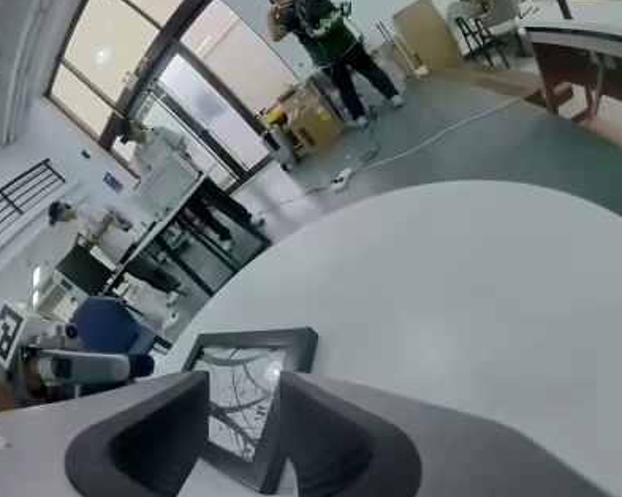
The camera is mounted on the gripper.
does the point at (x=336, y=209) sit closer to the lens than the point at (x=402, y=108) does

yes

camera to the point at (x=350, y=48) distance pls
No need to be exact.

2.0 meters

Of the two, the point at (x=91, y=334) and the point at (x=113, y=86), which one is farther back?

the point at (x=113, y=86)

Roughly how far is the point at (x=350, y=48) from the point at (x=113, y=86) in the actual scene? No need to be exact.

3.9 meters

